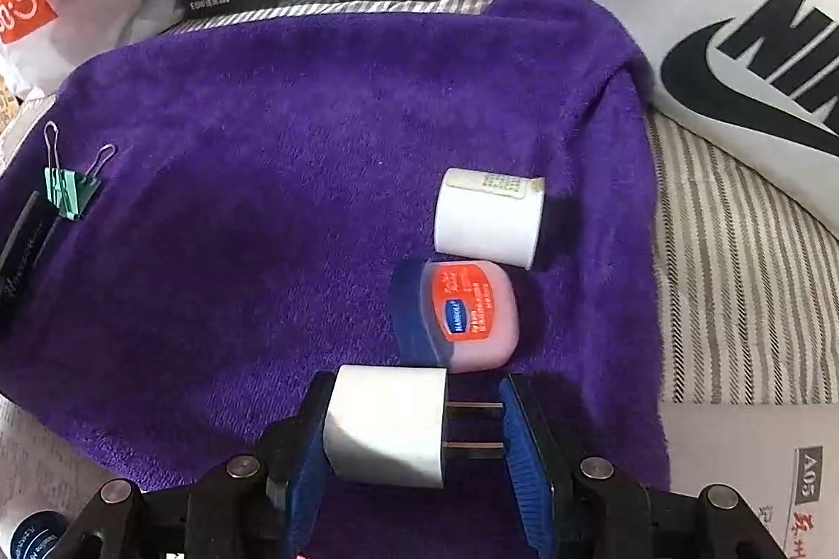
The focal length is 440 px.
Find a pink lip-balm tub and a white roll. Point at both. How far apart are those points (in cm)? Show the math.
Pink lip-balm tub: pixel (469, 316), depth ≈ 12.0 cm
White roll: pixel (490, 217), depth ≈ 12.8 cm
Gap across the image ≈ 2.9 cm
Depth gap = 12.8 − 12.0 = 0.8 cm
Straight-line distance = √(gap across the image² + depth gap²) = √(2.9² + 0.8²) = 3.0 cm
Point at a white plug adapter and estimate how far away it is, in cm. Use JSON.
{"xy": [387, 433], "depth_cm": 9.9}
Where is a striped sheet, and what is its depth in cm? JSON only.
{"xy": [759, 288], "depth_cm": 14.0}
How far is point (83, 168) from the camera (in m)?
0.202
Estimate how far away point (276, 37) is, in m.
0.193
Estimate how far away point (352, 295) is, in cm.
14.8
